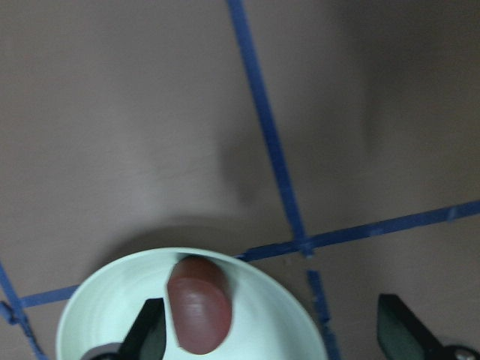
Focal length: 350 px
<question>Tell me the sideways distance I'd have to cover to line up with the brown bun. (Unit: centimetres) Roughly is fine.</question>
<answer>4 to the left</answer>
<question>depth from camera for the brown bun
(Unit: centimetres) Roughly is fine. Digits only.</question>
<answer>22</answer>
